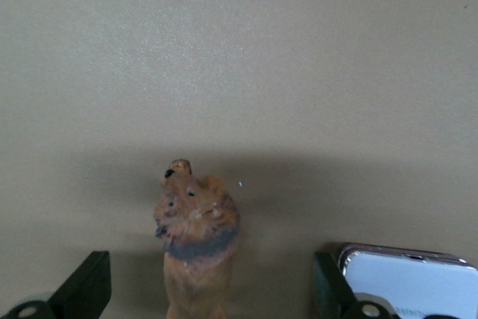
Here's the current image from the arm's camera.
Prompt: pointing at the lion at column 197, row 254: required horizontal and vertical move
Response: Left by 0.4 cm; up by 1.7 cm

